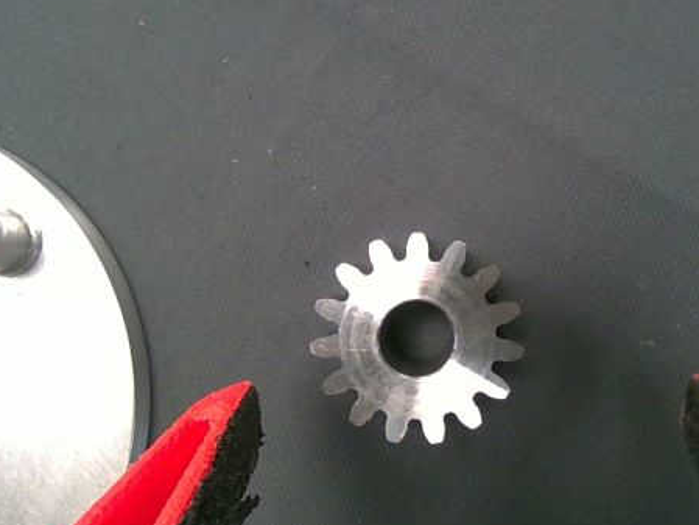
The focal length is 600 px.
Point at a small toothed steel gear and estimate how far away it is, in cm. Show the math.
Location: (407, 398)
Edge pixels: (413, 419), (420, 233)
Size in the image = sqrt((420 - 413)^2 + (419 - 233)^2) = 186 px
Real size ≈ 3.7 cm
Depth = focal length * real size / size in the image = 600 * 3.7 / 186 = 11.9 cm
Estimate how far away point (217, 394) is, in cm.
9.0
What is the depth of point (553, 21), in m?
0.14
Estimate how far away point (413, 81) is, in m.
0.14
